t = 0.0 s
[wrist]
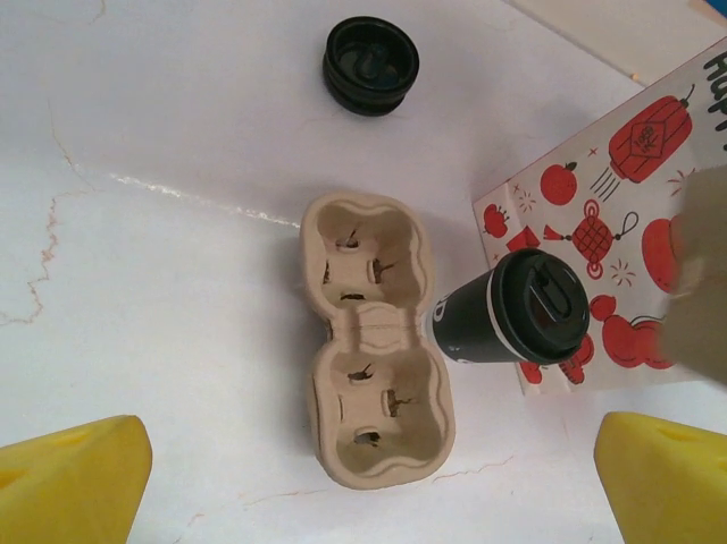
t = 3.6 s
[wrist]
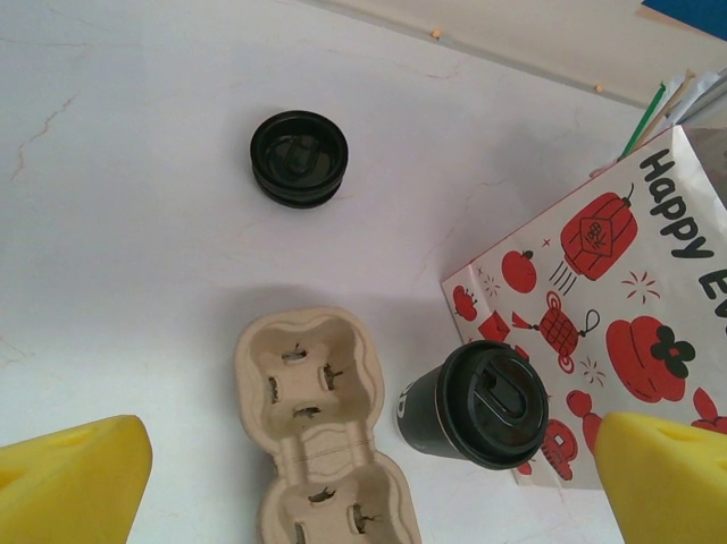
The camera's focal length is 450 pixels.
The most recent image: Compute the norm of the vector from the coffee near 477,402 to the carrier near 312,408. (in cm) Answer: 13.6 cm
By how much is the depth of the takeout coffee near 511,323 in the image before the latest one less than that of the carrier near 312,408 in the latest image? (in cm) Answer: 4.9 cm
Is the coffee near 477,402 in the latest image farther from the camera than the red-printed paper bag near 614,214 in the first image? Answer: No
